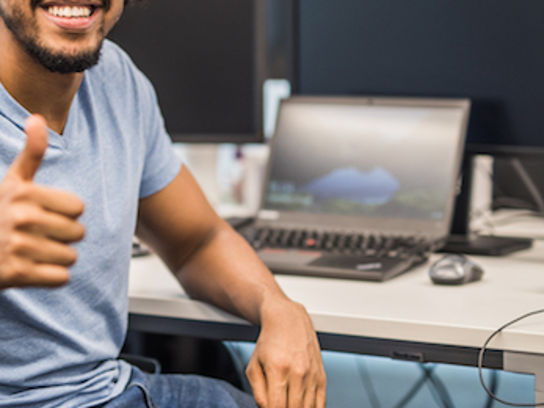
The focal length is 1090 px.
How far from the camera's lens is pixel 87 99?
1446mm

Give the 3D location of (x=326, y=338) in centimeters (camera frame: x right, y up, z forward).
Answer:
(7, -18, 147)

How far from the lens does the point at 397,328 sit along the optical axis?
1410mm

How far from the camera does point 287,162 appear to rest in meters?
1.97

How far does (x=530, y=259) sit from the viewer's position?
190 centimetres

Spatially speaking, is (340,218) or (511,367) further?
(340,218)

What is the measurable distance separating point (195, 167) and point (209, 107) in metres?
0.46

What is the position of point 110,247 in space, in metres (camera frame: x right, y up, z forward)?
(-0.20, -0.05, 1.37)

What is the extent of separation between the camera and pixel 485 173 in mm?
2438

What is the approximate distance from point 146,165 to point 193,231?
0.39 feet

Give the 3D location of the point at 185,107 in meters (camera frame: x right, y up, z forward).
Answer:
(-0.16, 0.18, 2.05)

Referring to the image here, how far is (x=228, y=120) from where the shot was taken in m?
2.03

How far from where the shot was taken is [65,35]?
133cm

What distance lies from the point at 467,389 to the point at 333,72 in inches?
66.0

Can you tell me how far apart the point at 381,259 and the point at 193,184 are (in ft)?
1.12

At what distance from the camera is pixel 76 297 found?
133 cm

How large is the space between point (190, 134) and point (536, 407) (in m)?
0.93

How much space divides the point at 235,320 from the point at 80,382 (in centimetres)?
27

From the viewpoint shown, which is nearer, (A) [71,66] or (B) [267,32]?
(A) [71,66]

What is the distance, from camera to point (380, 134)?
194 centimetres

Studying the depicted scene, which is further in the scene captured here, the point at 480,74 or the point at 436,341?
the point at 480,74
